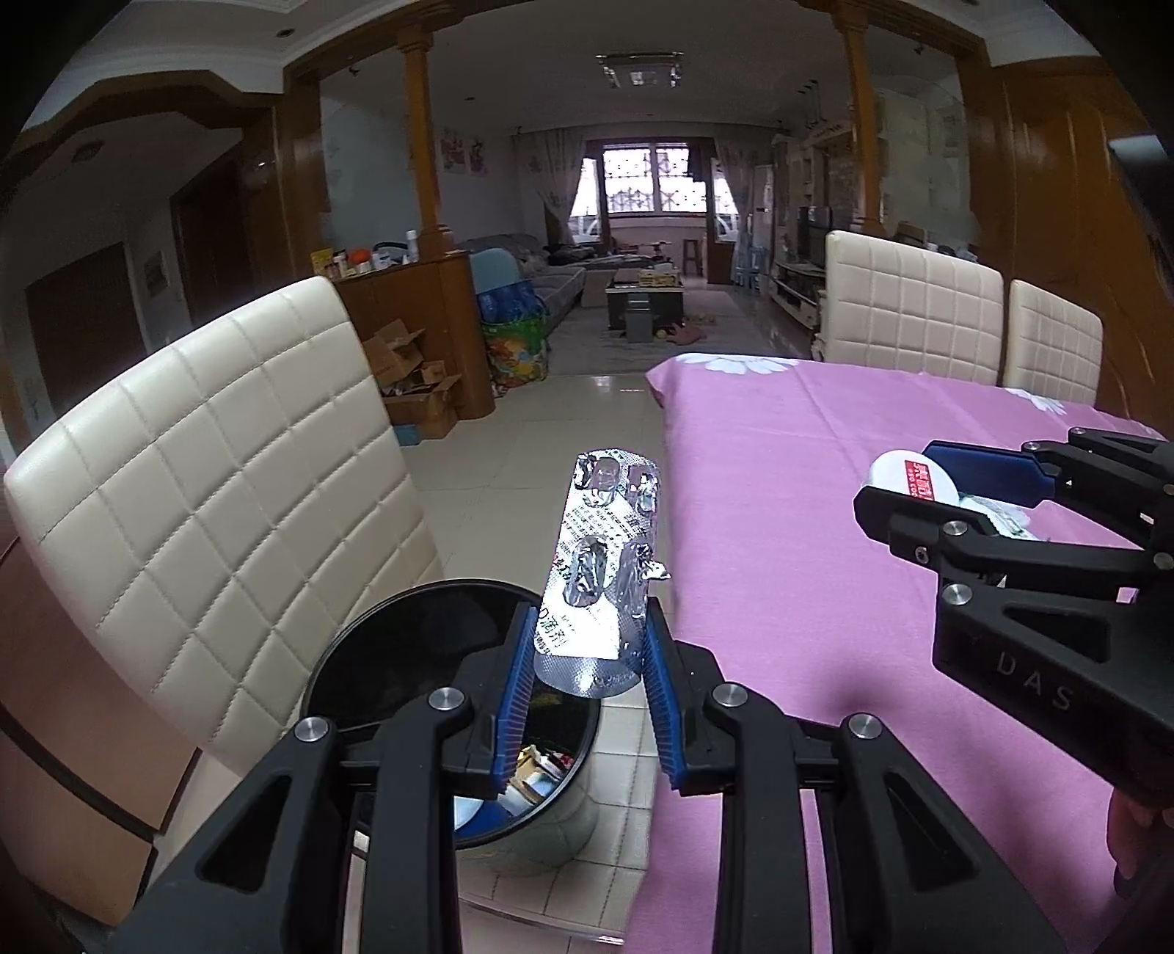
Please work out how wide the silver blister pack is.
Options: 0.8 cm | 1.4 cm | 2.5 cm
2.5 cm
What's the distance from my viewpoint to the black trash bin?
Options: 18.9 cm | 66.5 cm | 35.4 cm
35.4 cm
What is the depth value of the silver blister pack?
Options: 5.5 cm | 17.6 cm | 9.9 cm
9.9 cm
